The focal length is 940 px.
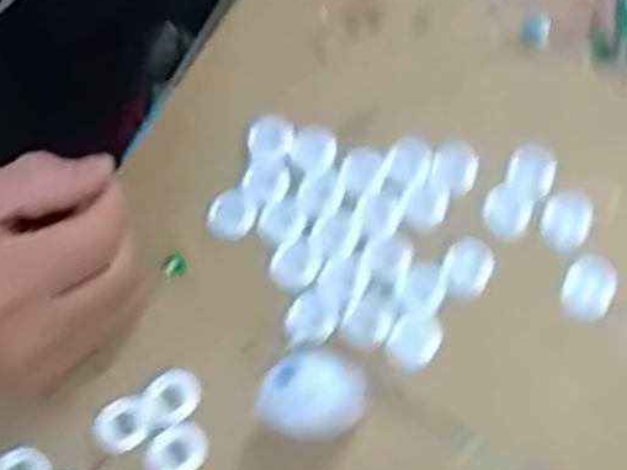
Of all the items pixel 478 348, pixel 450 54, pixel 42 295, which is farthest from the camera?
pixel 450 54

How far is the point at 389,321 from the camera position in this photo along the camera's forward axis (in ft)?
1.441

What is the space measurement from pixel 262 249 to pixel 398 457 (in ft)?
0.386

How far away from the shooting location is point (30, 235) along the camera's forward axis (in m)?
0.407

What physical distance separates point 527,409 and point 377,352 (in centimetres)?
7.3

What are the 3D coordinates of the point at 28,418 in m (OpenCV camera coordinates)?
(-0.131, 0.085, 0.457)

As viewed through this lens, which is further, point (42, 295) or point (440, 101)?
point (440, 101)

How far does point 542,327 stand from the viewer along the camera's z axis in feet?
1.426

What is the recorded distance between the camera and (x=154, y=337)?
0.465m

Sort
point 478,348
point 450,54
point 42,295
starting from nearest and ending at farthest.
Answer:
1. point 42,295
2. point 478,348
3. point 450,54

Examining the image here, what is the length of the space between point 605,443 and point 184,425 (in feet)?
0.622

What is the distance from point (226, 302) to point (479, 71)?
17.8cm

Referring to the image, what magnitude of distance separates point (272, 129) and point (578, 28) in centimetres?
16.7

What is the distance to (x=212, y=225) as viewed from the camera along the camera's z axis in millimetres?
470

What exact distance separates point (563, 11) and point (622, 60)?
40 millimetres

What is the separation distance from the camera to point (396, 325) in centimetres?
43.8

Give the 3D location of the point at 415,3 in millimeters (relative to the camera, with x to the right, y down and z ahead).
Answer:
(56, -127, 505)

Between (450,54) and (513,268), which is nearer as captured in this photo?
(513,268)

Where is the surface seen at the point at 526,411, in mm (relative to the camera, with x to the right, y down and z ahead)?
(97, 80, 424)

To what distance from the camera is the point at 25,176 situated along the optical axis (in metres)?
0.416

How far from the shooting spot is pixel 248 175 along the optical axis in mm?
477

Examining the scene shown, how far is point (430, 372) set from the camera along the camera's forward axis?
43.5cm

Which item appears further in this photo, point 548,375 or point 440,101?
point 440,101
